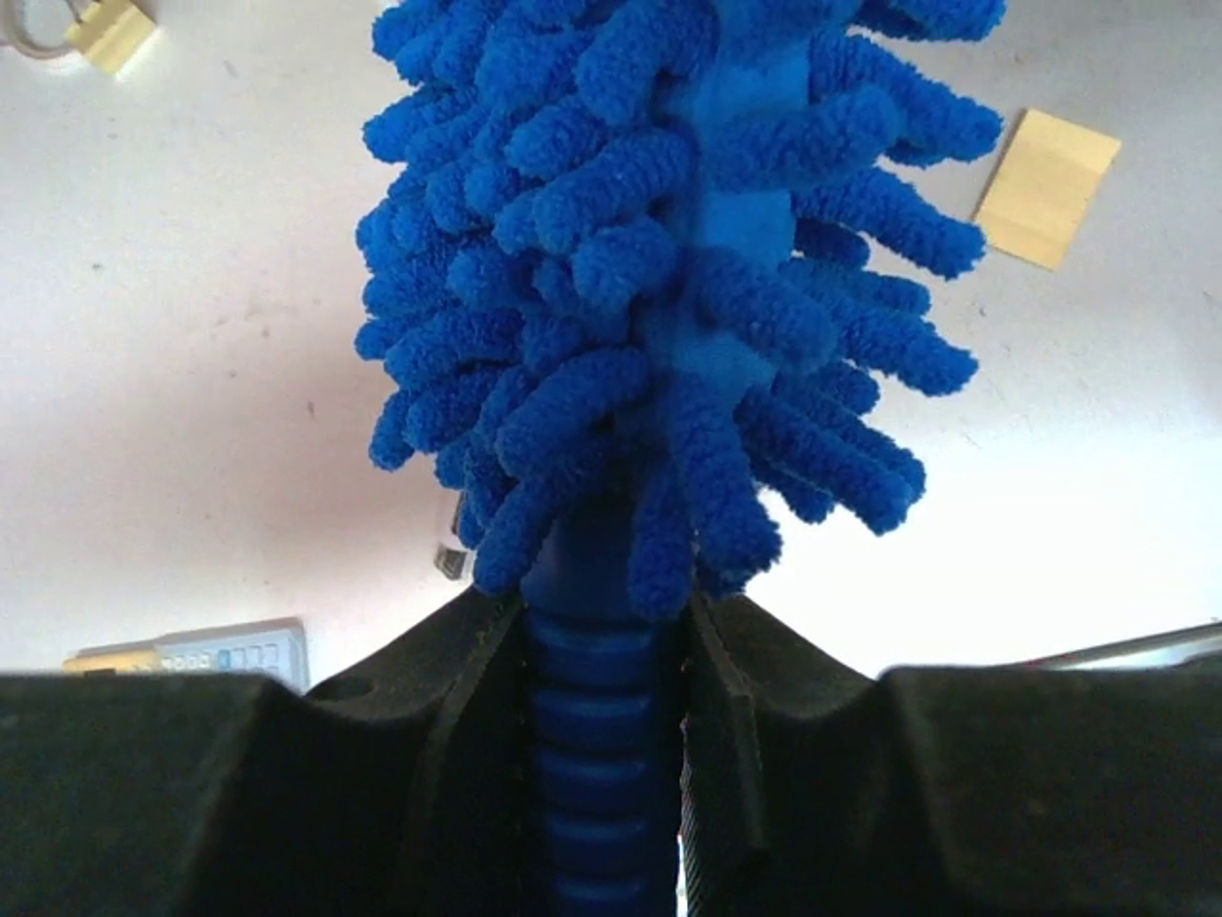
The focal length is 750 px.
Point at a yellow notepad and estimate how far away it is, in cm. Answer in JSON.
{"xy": [1054, 167], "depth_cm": 40.6}
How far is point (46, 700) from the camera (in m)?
0.03
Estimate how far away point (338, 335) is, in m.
0.48
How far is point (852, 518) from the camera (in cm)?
40.9
